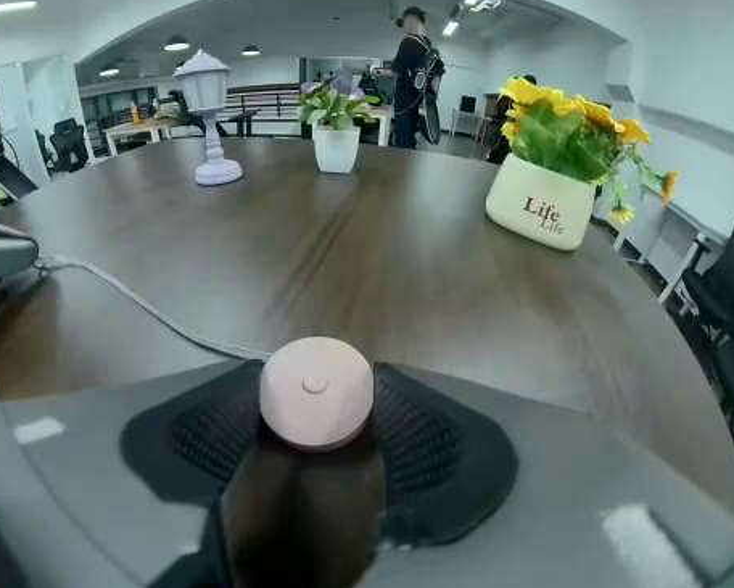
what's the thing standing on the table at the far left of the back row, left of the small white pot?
it's a small white lantern-style lamp ornament.
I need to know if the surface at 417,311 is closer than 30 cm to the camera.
Yes
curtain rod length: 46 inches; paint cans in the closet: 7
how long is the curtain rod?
46 inches
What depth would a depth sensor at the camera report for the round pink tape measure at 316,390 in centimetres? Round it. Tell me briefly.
Its depth is about 10 cm.
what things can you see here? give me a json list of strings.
["table", "gripper", "round pink object", "cord", "lantern ornament", "potted plants", "yellow flowers", "person", "backpack", "chairs", "desks", "ceiling lights"]
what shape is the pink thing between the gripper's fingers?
it's round, like a thick disc.
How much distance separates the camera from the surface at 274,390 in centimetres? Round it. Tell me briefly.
Roughly 9 cm from the viewpoint.
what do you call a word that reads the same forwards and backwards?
a palindrome
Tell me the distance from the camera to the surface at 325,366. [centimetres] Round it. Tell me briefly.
10 cm or so.
